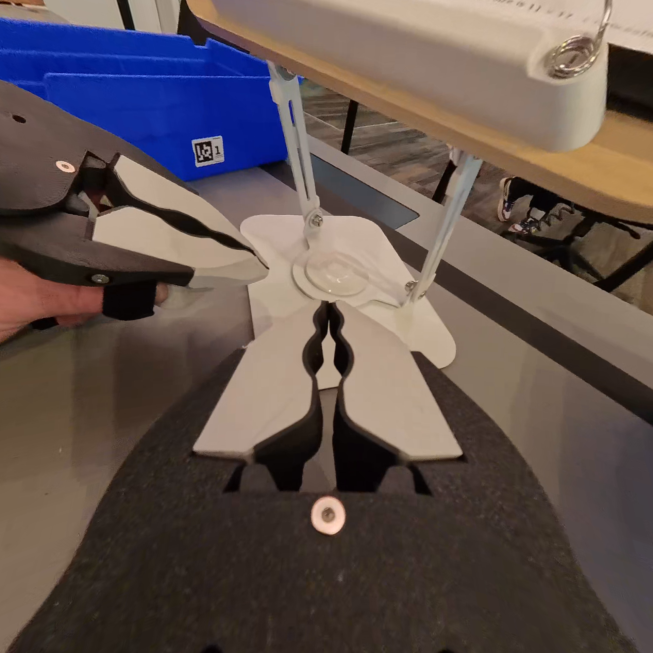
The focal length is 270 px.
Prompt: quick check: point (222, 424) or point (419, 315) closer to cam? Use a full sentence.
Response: Of point (222, 424) and point (419, 315), the one in front from the camera's view is point (222, 424).

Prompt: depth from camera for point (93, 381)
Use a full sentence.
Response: The estimated depth of point (93, 381) from the camera is 171 millimetres.

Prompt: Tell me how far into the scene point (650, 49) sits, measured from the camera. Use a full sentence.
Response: The distance between the lens and point (650, 49) is 72 millimetres.

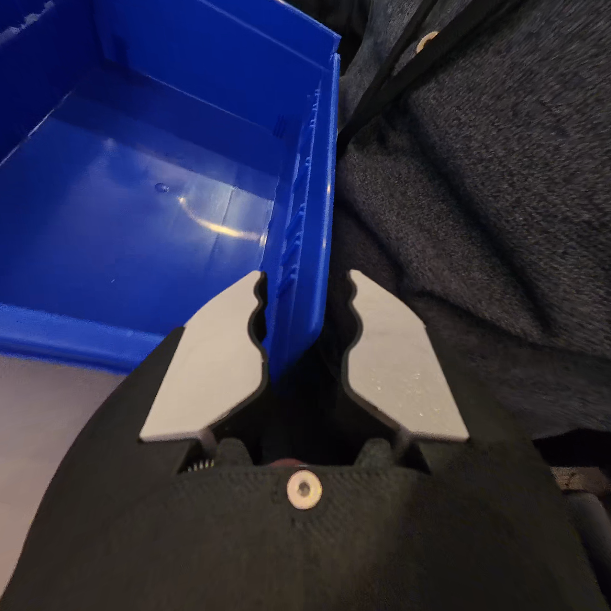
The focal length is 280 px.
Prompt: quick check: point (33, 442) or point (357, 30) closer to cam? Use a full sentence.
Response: Of point (33, 442) and point (357, 30), the one in front from the camera's view is point (33, 442).

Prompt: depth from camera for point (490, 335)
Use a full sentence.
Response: The estimated depth of point (490, 335) from the camera is 167 millimetres.

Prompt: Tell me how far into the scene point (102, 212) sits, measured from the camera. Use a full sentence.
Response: The distance between the lens and point (102, 212) is 199 millimetres.

